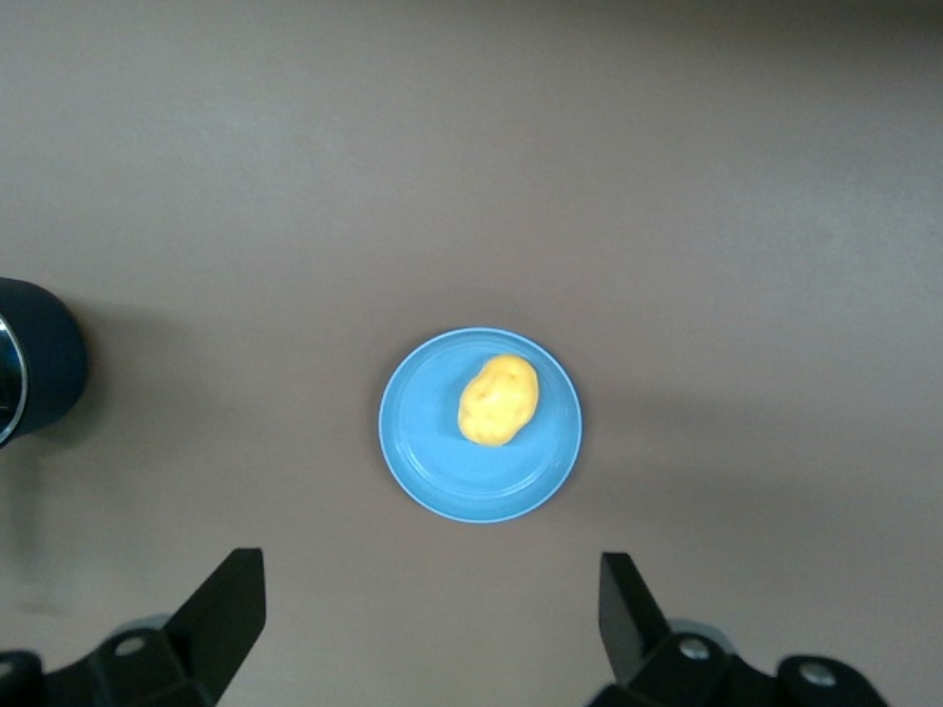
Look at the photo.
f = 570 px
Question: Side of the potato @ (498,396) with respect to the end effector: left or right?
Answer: Hmm, right.

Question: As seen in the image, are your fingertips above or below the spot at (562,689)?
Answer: In the image, the fingertips are above the spot at (562,689).

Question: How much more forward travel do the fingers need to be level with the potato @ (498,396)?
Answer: 36.0 cm or so.

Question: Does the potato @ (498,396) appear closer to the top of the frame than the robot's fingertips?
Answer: Yes.

